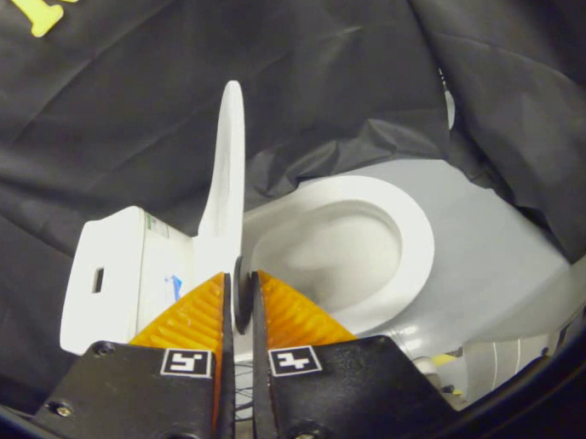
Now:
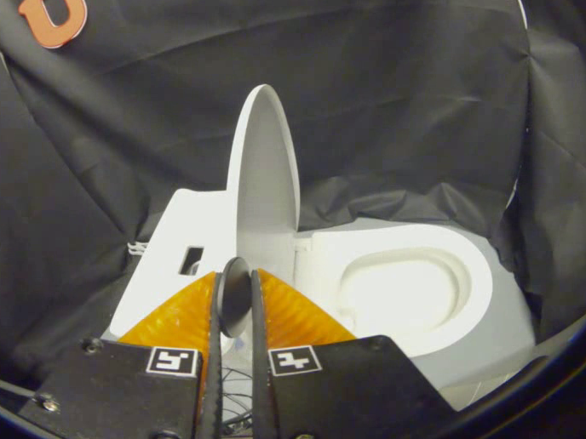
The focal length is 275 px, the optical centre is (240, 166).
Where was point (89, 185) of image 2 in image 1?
[53, 239]
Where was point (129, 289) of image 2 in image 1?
[71, 318]
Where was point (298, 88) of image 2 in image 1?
[169, 89]
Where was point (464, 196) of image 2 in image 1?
[397, 125]
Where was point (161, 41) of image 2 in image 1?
[38, 98]
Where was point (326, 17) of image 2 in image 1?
[159, 15]
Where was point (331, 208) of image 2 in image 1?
[270, 182]
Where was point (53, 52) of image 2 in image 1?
out of view
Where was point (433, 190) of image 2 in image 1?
[363, 130]
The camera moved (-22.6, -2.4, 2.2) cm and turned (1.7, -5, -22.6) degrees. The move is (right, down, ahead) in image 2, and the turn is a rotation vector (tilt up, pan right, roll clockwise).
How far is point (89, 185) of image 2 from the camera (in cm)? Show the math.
In image 1: (53, 239)
Lens distortion: too large to triangulate
Depth by eye ≈ 112.7 cm
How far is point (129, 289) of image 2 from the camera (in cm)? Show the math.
In image 1: (71, 318)
Lens distortion: too large to triangulate
Depth by eye ≈ 37.8 cm
